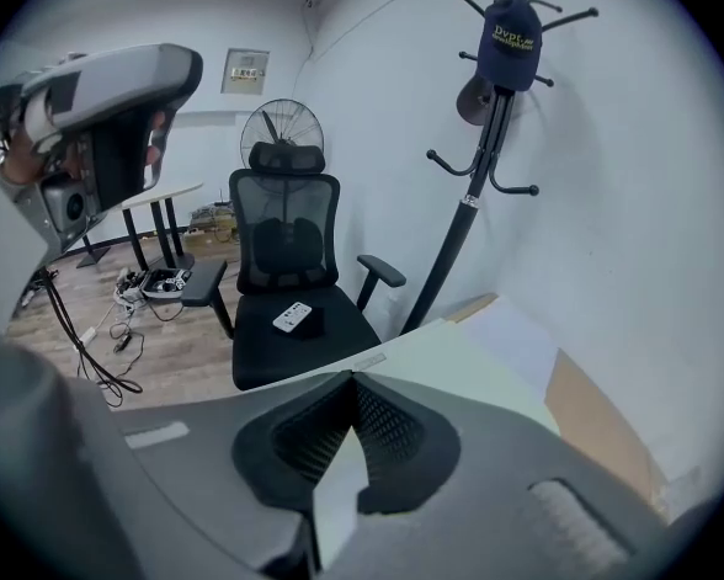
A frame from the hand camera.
**Now find how far the spot at pixel column 403, row 419 is from the spot at pixel column 518, row 338.
[a] 27.3 centimeters
[b] 10.2 centimeters
[c] 44.8 centimeters
[d] 16.7 centimeters**
c

**I wonder if the spot at pixel column 255, row 381 is further away from the camera than the spot at pixel column 275, row 241.
[a] Yes
[b] No**
b

**Estimate the distance from the camera to the spot at pixel column 403, row 419.
[a] 1.7 centimeters
[b] 0.9 centimeters
[c] 3.4 centimeters
[d] 6.8 centimeters**
d

